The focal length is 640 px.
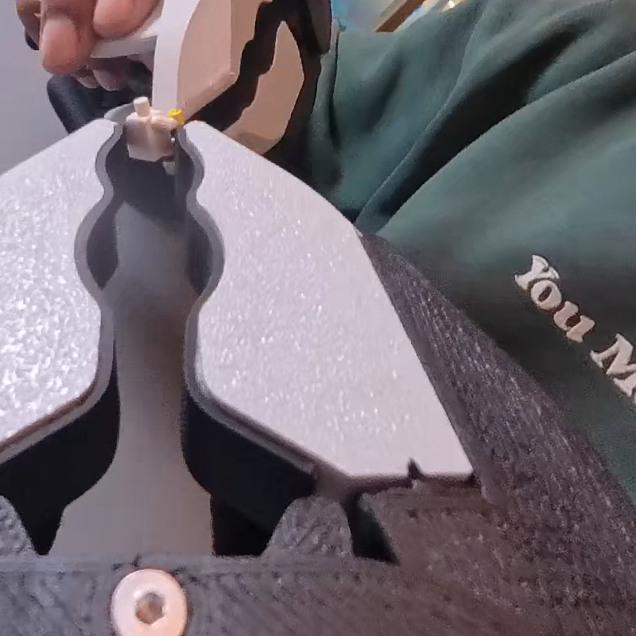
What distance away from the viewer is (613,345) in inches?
12.33

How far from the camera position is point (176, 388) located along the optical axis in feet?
0.91

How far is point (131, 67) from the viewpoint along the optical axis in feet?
0.71

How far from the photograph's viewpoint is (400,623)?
0.06m

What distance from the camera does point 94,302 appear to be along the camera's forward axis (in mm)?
81

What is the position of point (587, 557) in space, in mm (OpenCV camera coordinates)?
(22, 20, 71)

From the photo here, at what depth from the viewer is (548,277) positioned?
0.33 metres

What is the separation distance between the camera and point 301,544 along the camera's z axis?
0.07m

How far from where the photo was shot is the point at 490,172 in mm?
368

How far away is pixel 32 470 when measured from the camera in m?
0.07
